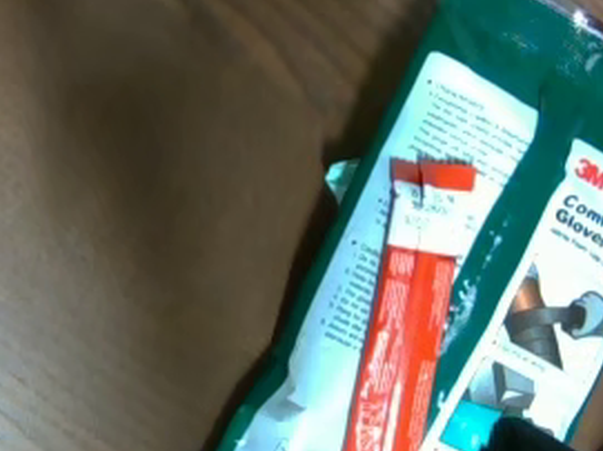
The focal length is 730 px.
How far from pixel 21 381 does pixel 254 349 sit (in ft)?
0.306

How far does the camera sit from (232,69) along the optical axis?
0.294 m

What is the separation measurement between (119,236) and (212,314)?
4.9 centimetres

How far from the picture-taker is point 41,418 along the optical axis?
264 mm

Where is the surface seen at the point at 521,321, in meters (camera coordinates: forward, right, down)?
(0.300, 0.083, 0.037)

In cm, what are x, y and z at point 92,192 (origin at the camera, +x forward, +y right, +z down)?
(27.2, -8.1, -1.3)

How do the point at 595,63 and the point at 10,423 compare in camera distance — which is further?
the point at 595,63

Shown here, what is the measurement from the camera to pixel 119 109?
276mm

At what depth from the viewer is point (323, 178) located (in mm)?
310

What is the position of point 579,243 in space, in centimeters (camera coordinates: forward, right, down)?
(30.6, 10.6, 0.7)

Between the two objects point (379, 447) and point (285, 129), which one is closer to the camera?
point (379, 447)

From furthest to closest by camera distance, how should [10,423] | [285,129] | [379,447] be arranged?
[285,129] > [379,447] > [10,423]

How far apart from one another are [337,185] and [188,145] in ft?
0.202

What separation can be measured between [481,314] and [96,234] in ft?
0.494

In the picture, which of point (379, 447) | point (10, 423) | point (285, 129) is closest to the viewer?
point (10, 423)

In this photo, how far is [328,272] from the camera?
27.9 cm

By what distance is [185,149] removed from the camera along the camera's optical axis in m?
0.286

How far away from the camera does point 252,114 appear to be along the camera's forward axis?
0.976ft

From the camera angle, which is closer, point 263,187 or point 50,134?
point 50,134

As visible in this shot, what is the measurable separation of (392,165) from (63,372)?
5.79 inches

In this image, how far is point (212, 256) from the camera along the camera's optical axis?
291mm

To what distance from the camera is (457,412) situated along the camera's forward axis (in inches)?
11.67

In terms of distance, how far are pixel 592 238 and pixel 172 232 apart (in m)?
0.165
